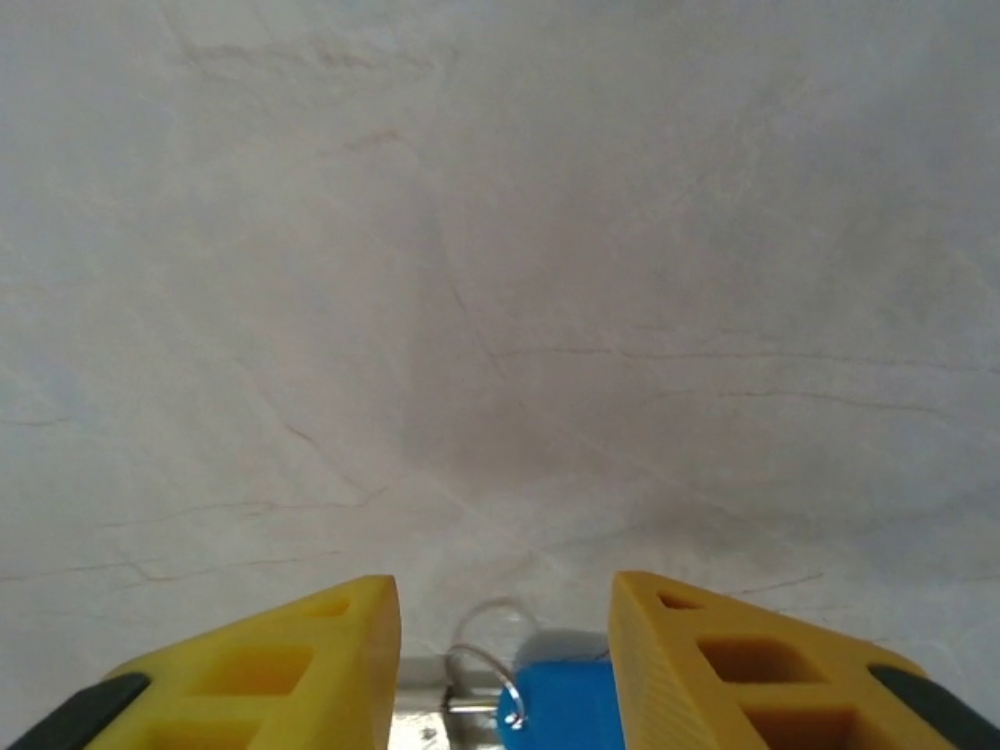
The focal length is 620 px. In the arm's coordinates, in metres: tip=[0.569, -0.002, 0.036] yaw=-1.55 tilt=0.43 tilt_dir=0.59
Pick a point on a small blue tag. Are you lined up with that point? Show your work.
Small blue tag: at (566, 711)
Where the gripper would land: (526, 560)
Error right in the picture ≈ 0.007 m
Error up in the picture ≈ -0.025 m
Picture right, in the arm's axes = (cos(yaw), sin(yaw)) = (cos(-1.55), sin(-1.55)) = (0.021, -1.000)
Picture up, in the arm's axes = (-sin(yaw), cos(yaw)) = (1.000, 0.021)
Move = error right · picture right + error up · picture up = 0.007 · (0.021, -1.000) + (-0.025) · (1.000, 0.021) = (-0.025, -0.008) m
Goal = tip + move = (0.569, -0.002) + (-0.025, -0.008) = (0.544, -0.010) m
Distance to move = √((-0.025)² + (-0.008)²) = 0.026 m
Lined up (within 0.02 m)? 0.026 ≥ 0.02, so no
